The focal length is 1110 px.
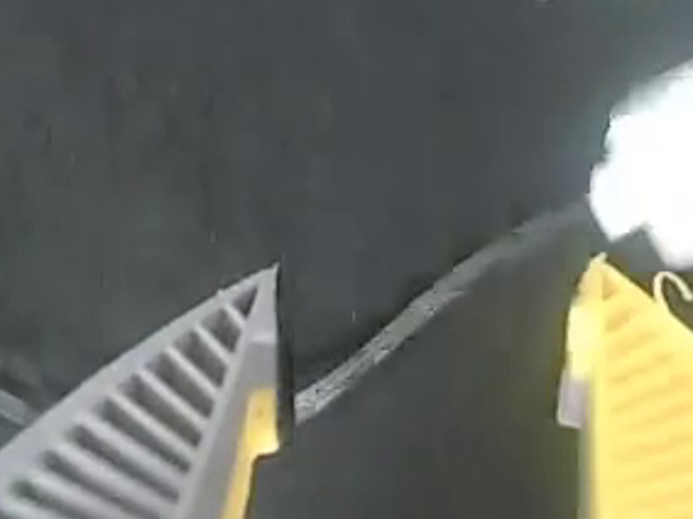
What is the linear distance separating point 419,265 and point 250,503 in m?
0.069

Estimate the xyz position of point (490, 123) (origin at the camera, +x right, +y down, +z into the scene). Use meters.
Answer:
(0.028, -0.027, 0.216)

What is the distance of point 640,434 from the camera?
99 millimetres

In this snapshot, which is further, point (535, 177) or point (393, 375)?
point (393, 375)

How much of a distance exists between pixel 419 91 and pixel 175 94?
0.047 meters

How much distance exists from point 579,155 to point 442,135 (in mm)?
28

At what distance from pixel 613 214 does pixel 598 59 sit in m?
0.033

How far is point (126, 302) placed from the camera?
9.19 inches

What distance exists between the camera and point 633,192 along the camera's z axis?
8.72 inches

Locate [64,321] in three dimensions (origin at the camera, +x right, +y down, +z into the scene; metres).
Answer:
(-0.058, 0.012, 0.235)

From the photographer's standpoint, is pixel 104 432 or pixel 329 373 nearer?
pixel 104 432

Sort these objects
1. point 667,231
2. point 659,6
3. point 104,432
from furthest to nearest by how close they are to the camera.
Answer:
point 667,231 → point 659,6 → point 104,432

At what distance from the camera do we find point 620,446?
0.098 metres

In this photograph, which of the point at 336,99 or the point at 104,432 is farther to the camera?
the point at 336,99

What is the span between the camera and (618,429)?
100mm

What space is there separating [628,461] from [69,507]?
0.152 feet

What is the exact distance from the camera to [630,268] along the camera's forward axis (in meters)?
0.230

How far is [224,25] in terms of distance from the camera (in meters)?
0.207

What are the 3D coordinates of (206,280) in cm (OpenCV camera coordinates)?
(-2.8, 0.4, 23.1)

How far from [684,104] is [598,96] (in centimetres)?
1.7

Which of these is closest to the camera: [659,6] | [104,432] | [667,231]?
[104,432]

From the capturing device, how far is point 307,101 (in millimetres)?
214

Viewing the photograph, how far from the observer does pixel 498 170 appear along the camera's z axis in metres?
0.220
